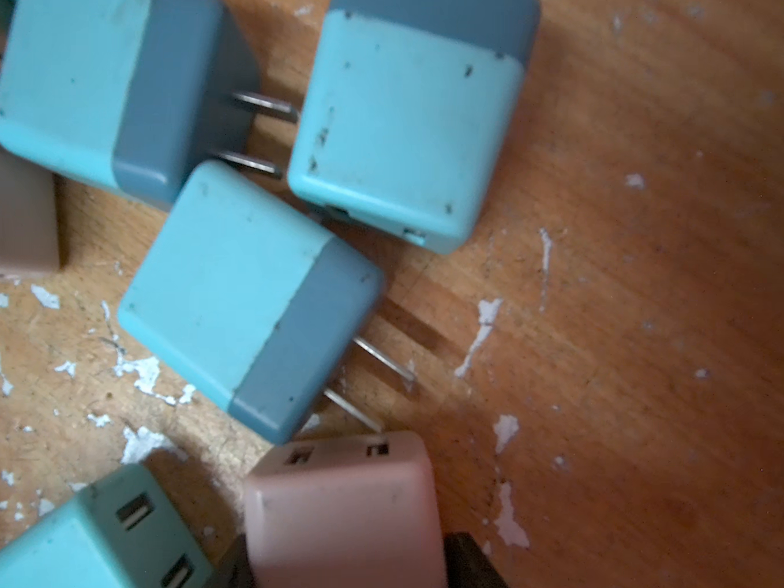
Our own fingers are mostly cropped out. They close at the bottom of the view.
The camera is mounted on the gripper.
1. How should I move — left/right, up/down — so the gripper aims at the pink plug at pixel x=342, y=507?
0.1 inches left, 1.0 inches up
